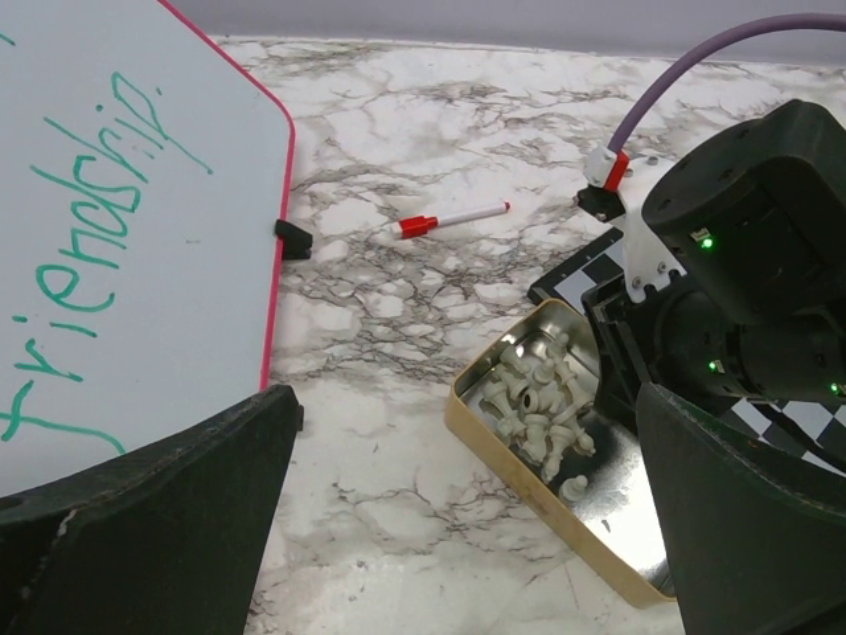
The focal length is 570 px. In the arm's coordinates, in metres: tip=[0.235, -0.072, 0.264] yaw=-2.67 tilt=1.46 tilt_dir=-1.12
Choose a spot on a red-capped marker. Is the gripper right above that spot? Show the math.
Red-capped marker: pixel (415, 225)
Where the gripper would land: (419, 575)
Gap right in the picture ~ -0.021 m
Gap up in the picture ~ 0.273 m
Picture right, in the arm's axes = (cos(yaw), sin(yaw)) = (cos(-2.67), sin(-2.67)) = (-0.891, -0.454)
Picture up, in the arm's axes = (-sin(yaw), cos(yaw)) = (0.454, -0.891)
Move = gap right * picture right + gap up * picture up = -0.021 * (-0.891, -0.454) + 0.273 * (0.454, -0.891) = (0.143, -0.234) m
Target = tip + move = (0.235, -0.072) + (0.143, -0.234) = (0.378, -0.306) m
Distance to move = sqrt(0.143**2 + (-0.234)**2) = 0.274 m
Lined up (within 0.02 m)? 0.274 >= 0.02, so no
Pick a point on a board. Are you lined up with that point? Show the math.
Board: pixel (111, 139)
Where the gripper would land: (419, 575)
Gap right in the picture ~ -0.201 m
Gap up in the picture ~ 0.213 m
Picture right, in the arm's axes = (cos(yaw), sin(yaw)) = (cos(-2.67), sin(-2.67)) = (-0.891, -0.454)
Picture up, in the arm's axes = (-sin(yaw), cos(yaw)) = (0.454, -0.891)
Move = gap right * picture right + gap up * picture up = -0.201 * (-0.891, -0.454) + 0.213 * (0.454, -0.891) = (0.276, -0.099) m
Target = tip + move = (0.235, -0.072) + (0.276, -0.099) = (0.511, -0.171) m
Distance to move = sqrt(0.276**2 + (-0.099)**2) = 0.293 m
Lined up (within 0.02 m)? 0.293 >= 0.02, so no
